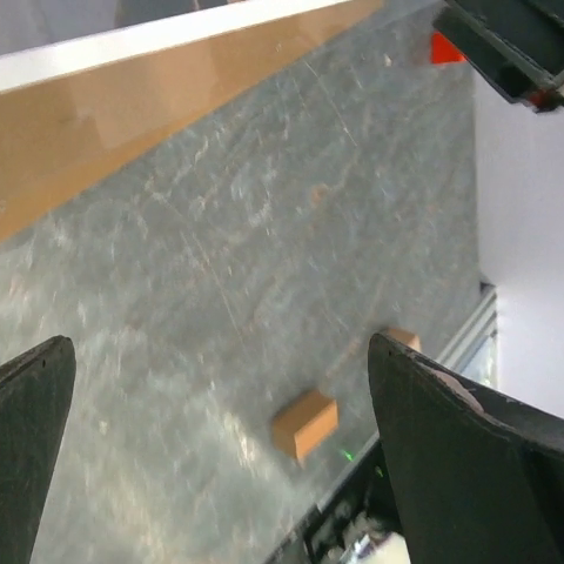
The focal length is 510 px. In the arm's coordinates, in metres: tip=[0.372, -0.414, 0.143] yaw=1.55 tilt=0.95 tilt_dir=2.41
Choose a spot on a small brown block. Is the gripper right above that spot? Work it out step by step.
Small brown block: at (306, 422)
Going straight down, the gripper lands at: (43, 282)
Error right in the picture: about 0.184 m
Error up in the picture: about -0.132 m
Picture right, in the arm's axes = (cos(yaw), sin(yaw)) = (cos(1.55), sin(1.55)) = (0.021, 1.000)
Picture up, in the arm's axes = (-sin(yaw), cos(yaw)) = (-1.000, 0.021)
Move = error right * picture right + error up * picture up = 0.184 * (0.021, 1.000) + (-0.132) * (-1.000, 0.021) = (0.136, 0.181) m
New position = tip + move = (0.372, -0.414) + (0.136, 0.181) = (0.508, -0.233) m
Distance to move = sqrt(0.136^2 + 0.181^2) = 0.226 m
Lined up (within 0.02 m)? 0.226 >= 0.02, so no
